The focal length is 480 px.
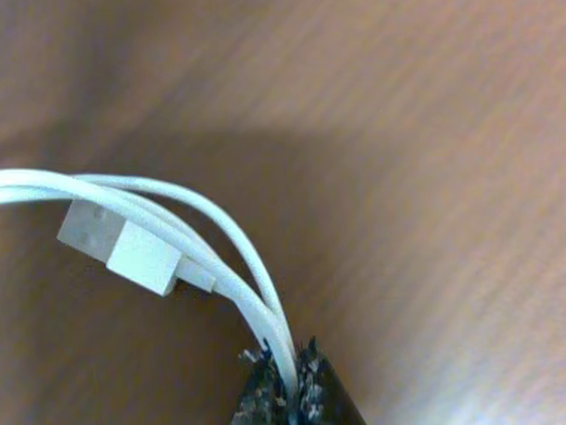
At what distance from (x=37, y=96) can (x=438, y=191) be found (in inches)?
3.72

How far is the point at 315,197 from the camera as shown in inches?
4.30

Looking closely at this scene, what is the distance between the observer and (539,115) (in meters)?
0.114

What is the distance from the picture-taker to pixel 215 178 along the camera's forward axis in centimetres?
10.9

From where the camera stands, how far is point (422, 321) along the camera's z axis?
10.6 centimetres

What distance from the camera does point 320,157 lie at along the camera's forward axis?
0.111 m

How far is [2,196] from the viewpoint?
103 millimetres

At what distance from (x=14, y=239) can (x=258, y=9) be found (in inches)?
3.02

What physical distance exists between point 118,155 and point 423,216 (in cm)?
7.0

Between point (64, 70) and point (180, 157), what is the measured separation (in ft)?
0.113

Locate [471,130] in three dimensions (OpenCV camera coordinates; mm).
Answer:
(44, -19, 113)

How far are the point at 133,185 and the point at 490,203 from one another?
0.081m

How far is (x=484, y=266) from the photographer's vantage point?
0.354 ft

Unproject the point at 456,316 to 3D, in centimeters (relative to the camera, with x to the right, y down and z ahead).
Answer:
(3.8, 2.3, 10.6)

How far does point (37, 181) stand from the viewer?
0.100m

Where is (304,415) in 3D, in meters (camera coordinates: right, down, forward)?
(0.003, 0.032, 0.075)

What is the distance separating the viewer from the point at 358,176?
4.35 inches

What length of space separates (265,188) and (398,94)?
0.125 feet
